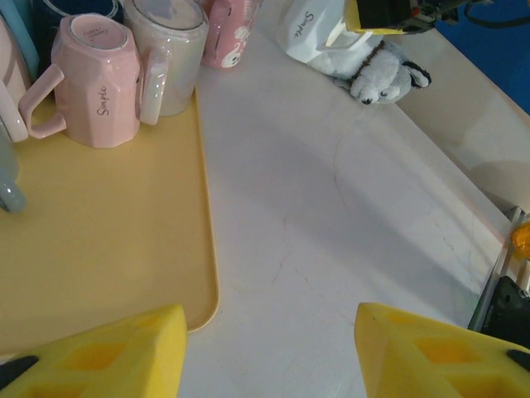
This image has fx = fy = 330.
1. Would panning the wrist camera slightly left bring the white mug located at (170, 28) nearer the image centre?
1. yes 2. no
1
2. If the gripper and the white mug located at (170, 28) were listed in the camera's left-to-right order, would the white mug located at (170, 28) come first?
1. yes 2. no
1
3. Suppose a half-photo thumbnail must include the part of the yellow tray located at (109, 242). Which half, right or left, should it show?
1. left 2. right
1
